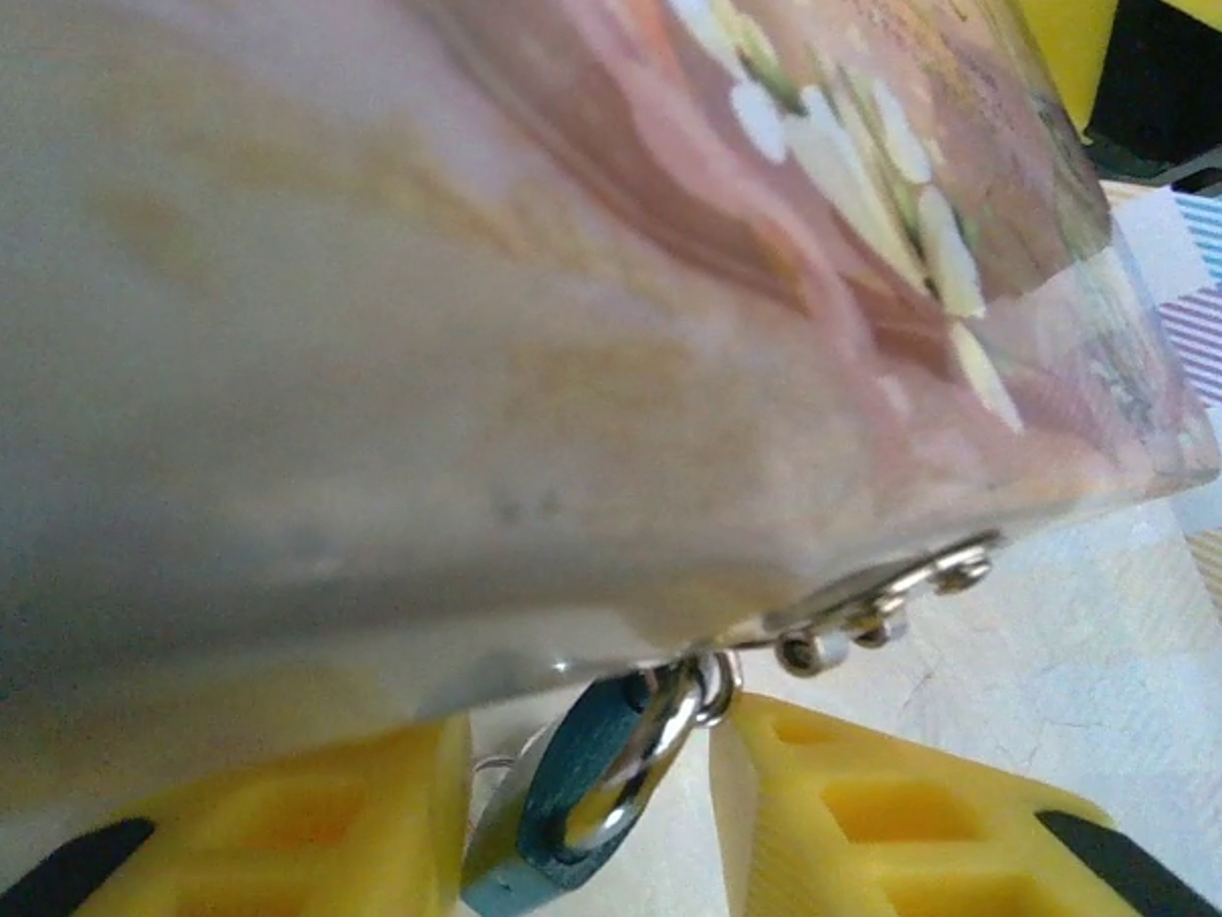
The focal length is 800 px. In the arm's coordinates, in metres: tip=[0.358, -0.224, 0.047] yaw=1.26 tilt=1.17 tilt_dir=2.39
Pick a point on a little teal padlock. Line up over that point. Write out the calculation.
Little teal padlock: pixel (556, 821)
Going straight down, the gripper lands at: (591, 734)
Error right in the image ≈ -0.003 m
Error up in the image ≈ -0.009 m
Image right, in the arm's axes = (cos(yaw), sin(yaw)) = (cos(1.26), sin(1.26)) = (0.306, 0.952)
Image up, in the arm's axes = (-sin(yaw), cos(yaw)) = (-0.952, 0.306)
Move = error right * image right + error up * image up = -0.003 * (0.306, 0.952) + (-0.009) * (-0.952, 0.306) = (0.008, -0.006) m
New position = tip + move = (0.358, -0.224) + (0.008, -0.006) = (0.366, -0.230) m
Length of the move = sqrt(0.008^2 + (-0.006)^2) = 0.010 m
Lined up already (within 0.02 m)? 0.010 < 0.02, so yes
